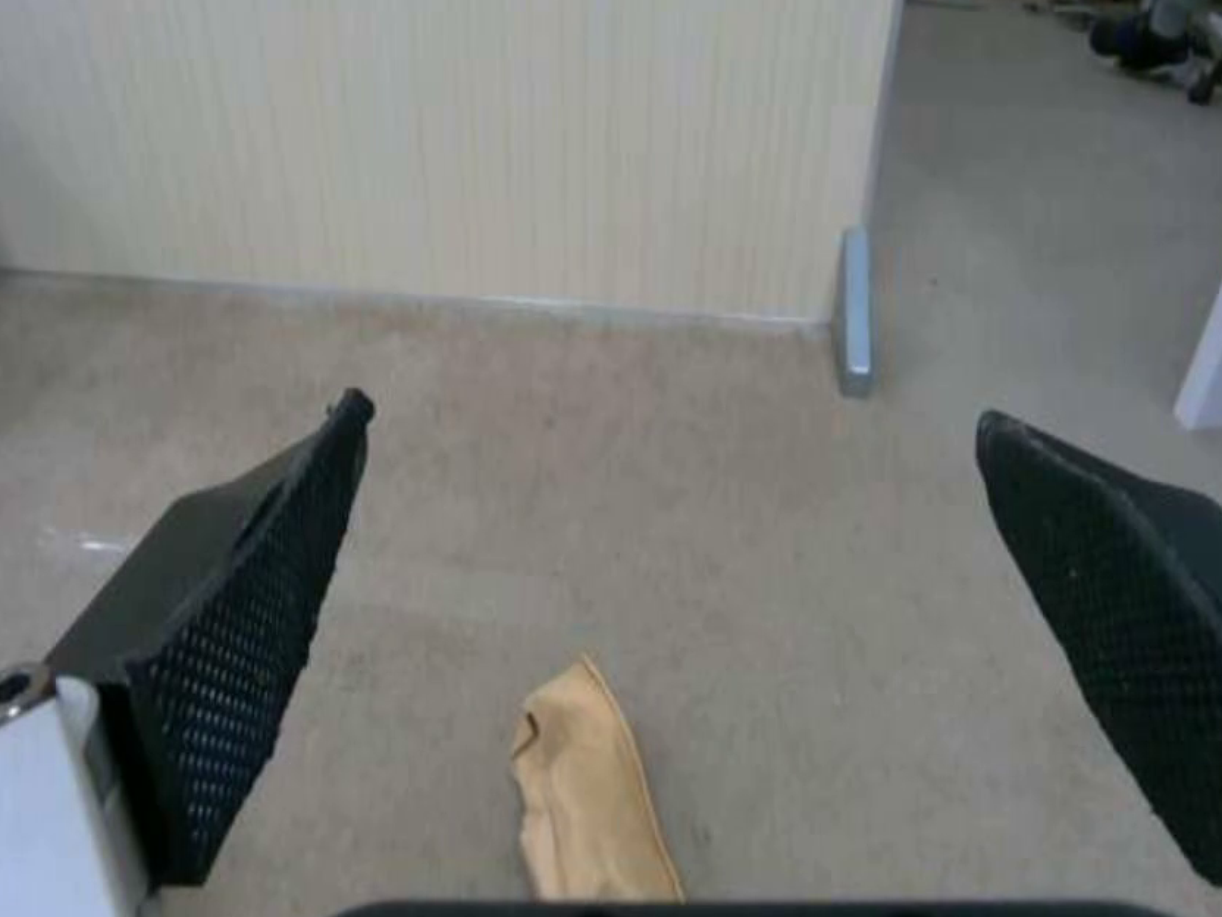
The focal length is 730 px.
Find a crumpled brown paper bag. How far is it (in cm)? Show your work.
Location: (586, 788)
Opposite edges: (522, 814), (645, 774)
Apparent span = sqrt((645 - 522)^2 + (814 - 774)^2) = 129 px
Actual span ≈ 8.1 cm
Distance from the camera = focal length * actual span / apparent span = 730 * 8.1 / 129 = 45.8 cm
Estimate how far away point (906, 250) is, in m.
1.202
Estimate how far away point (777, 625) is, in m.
0.627
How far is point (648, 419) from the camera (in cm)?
83.4
